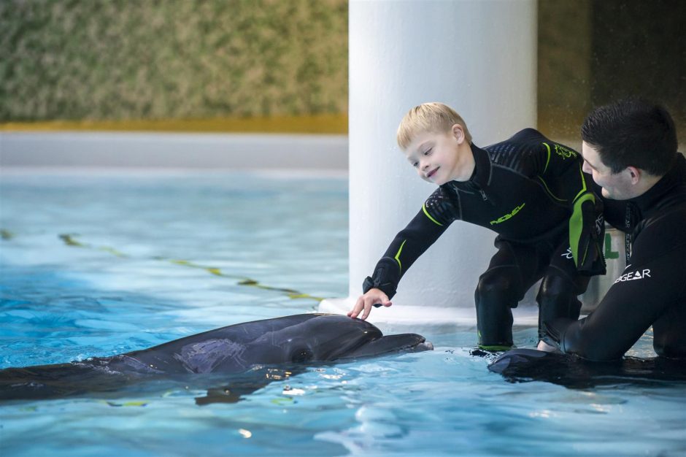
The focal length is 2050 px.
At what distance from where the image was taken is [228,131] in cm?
3147

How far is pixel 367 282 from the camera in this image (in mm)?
8023

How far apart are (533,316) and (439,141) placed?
1954 mm

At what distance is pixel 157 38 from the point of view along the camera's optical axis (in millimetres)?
31391

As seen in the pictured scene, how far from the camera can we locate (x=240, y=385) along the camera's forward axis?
695cm

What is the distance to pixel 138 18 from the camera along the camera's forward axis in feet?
103

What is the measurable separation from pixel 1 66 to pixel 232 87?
354 cm

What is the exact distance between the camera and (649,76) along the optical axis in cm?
1017

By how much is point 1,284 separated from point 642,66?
15.0 feet

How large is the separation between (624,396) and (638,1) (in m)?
3.69

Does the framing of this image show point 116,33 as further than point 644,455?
Yes

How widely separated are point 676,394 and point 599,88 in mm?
3612

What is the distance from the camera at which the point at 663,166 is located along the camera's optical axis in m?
6.76

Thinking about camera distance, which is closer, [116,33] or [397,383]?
[397,383]

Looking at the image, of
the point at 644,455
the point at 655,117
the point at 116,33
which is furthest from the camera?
the point at 116,33

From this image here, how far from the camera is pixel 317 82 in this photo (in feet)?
104

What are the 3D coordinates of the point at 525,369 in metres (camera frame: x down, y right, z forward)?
(0.50, 0.65, 7.26)

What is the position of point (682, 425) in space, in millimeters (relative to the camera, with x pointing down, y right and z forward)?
(595, 1028, 6195)

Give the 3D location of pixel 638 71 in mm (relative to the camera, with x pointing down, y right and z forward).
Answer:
(-777, 1469, 10164)

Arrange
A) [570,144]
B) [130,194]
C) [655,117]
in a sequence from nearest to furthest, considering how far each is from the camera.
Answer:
[655,117] → [570,144] → [130,194]

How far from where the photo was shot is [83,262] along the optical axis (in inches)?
570

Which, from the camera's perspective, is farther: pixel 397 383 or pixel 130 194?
pixel 130 194

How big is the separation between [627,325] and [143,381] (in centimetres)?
166
